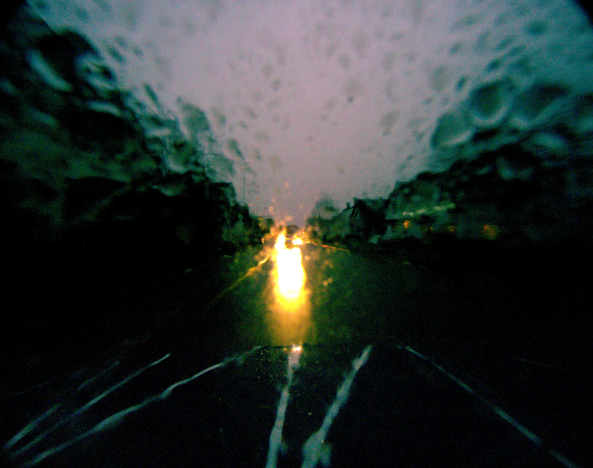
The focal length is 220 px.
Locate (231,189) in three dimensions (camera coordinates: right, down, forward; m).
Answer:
(-10.25, -7.06, 34.29)

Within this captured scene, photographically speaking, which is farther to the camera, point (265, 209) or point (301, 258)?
point (265, 209)

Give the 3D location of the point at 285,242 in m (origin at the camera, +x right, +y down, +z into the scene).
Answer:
(-1.27, 1.05, 23.98)

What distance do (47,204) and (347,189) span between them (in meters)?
21.2

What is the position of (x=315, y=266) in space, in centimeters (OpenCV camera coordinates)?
(90, 156, 1015)

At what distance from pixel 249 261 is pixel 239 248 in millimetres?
6933

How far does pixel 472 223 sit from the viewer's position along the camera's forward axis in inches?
741

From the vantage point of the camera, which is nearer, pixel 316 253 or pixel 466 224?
pixel 316 253

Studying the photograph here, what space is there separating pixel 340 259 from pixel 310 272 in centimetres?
415

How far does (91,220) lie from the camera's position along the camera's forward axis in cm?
913

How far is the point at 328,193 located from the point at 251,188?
27831mm

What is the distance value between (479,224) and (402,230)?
10608 mm

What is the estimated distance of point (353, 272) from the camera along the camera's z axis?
8255 millimetres

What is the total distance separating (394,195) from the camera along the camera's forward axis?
102 ft

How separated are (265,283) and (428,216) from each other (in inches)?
913

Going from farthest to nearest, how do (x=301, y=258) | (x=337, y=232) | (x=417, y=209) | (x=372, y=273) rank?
(x=337, y=232) → (x=417, y=209) → (x=301, y=258) → (x=372, y=273)

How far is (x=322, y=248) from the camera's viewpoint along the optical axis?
21247 mm

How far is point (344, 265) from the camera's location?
33.5 ft

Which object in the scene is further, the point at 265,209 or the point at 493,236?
the point at 265,209

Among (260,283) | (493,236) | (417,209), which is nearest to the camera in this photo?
(260,283)

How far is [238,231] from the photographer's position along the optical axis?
3878 centimetres

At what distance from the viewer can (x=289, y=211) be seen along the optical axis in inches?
937

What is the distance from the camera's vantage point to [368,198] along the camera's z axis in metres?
45.4
